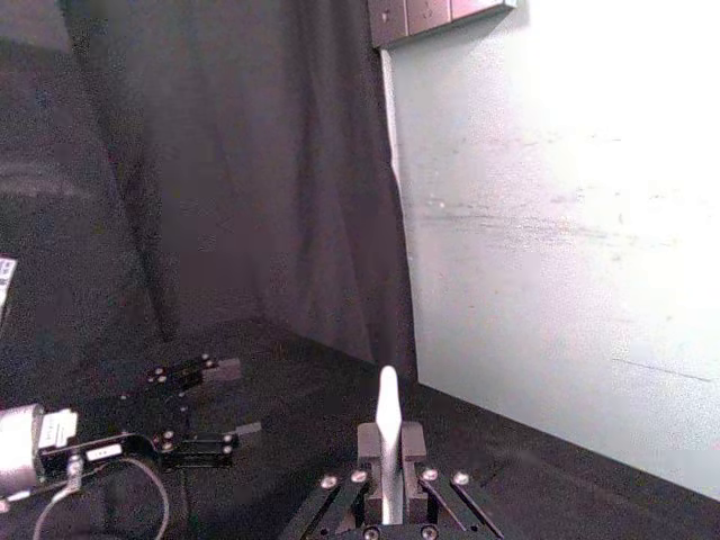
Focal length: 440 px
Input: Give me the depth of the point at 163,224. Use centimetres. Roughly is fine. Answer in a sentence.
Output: The camera is separated from the point at 163,224 by 75 centimeters.
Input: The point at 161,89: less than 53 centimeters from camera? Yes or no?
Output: no
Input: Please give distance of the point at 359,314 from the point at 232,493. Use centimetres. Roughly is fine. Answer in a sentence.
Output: Between the point at 359,314 and the point at 232,493, the distance is 55 centimeters.
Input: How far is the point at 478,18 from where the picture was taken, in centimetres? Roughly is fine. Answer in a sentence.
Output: The camera sees the point at 478,18 at a depth of 69 centimeters.
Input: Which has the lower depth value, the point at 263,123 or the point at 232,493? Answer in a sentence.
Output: In the depth comparison of the point at 263,123 and the point at 232,493, the closer one is the point at 232,493.
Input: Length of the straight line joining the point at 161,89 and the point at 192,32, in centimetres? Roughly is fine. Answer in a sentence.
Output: Going straight from the point at 161,89 to the point at 192,32 covers 10 centimeters.
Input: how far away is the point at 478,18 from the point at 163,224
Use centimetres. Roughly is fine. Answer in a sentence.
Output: Taking depth into account, the point at 163,224 and the point at 478,18 are 61 centimeters apart.
